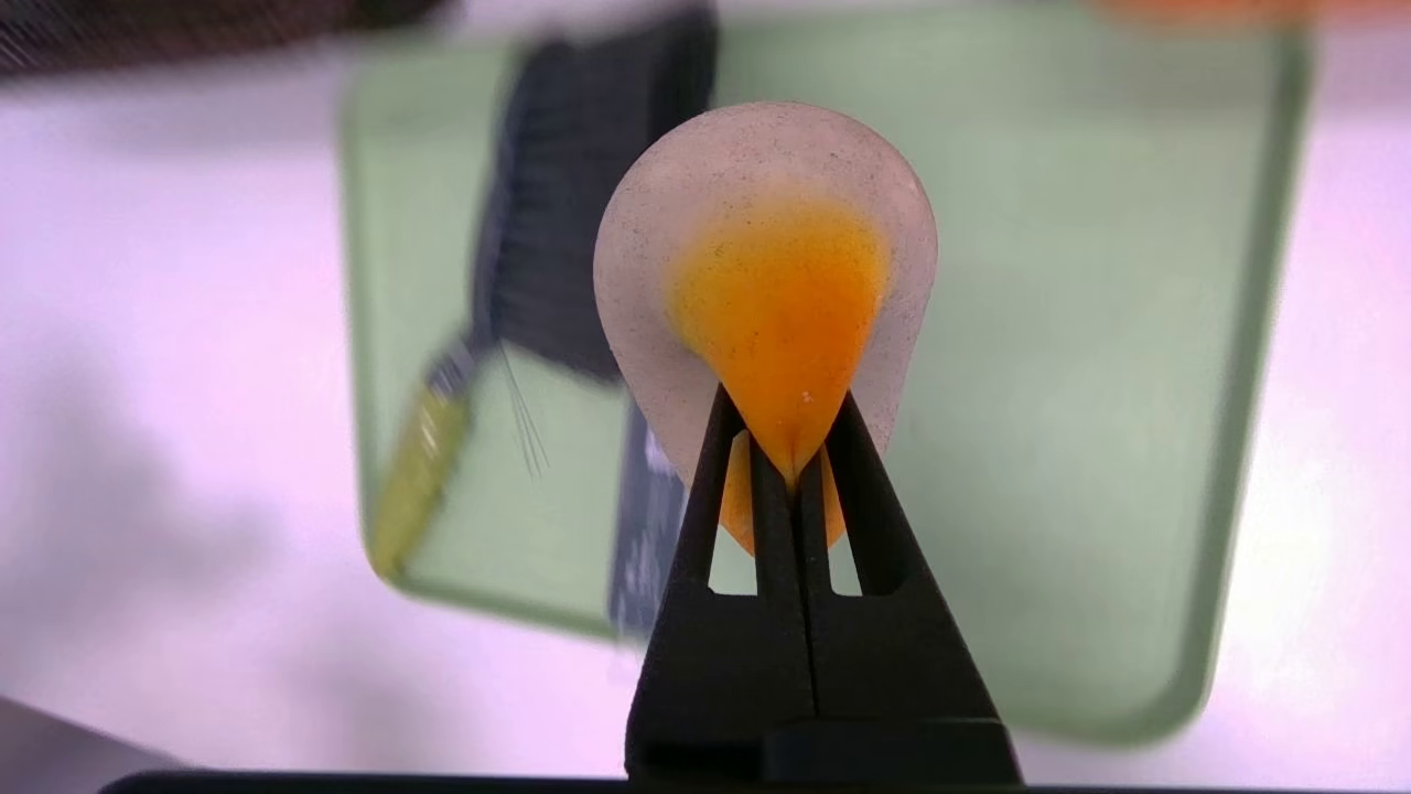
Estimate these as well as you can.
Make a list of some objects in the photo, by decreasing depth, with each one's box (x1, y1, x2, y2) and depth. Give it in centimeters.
green tray: [343, 1, 1311, 741], 26.4 cm
black brush: [371, 7, 718, 580], 25.4 cm
orange object: [668, 195, 891, 551], 9.8 cm

